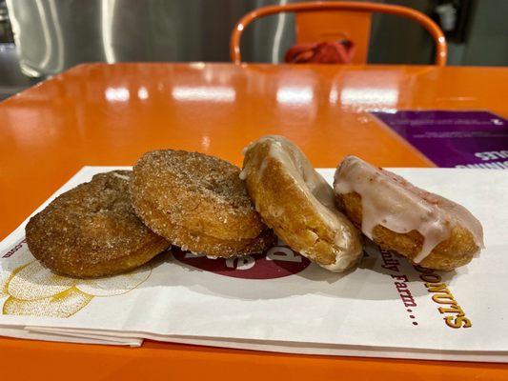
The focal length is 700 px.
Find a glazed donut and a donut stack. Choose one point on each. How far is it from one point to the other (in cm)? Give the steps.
Glazed donut: at (406, 217), depth: about 31.1 cm
Donut stack: at (247, 215), depth: about 33.0 cm
Difference in the image plane: about 7.1 cm
Depth difference = 33.0 - 31.1 = 1.9 cm
Distance = sqrt(difference in the image plane^2 + depth difference^2) = sqrt(7.1^2 + 1.9^2) = 7.3 cm
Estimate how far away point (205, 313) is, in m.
0.299
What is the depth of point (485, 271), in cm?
33.0
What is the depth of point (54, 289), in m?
0.314
